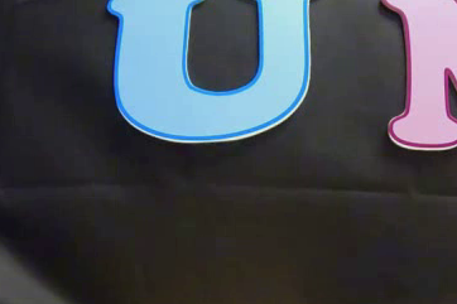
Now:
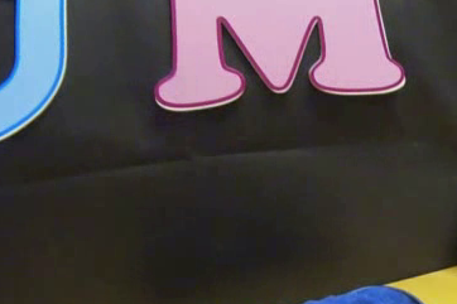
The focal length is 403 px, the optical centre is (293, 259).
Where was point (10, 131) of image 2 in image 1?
[248, 133]
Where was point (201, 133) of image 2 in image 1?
[420, 171]
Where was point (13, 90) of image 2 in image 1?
[255, 94]
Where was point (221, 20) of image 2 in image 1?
[448, 71]
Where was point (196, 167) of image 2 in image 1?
[411, 200]
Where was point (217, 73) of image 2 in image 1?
[442, 120]
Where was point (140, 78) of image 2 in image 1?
[373, 110]
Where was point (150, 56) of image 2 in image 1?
[383, 90]
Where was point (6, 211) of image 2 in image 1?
[220, 207]
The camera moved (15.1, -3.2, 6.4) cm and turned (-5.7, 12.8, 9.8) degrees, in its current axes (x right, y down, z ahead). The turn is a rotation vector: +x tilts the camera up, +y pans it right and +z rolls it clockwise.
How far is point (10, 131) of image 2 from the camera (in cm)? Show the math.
Same point in image 1: (248, 133)
Lens distortion: too large to triangulate
Estimated depth ~ 41.0 cm
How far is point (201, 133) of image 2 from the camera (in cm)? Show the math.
Same point in image 1: (420, 171)
Lens distortion: too large to triangulate
Estimated depth ~ 50.3 cm
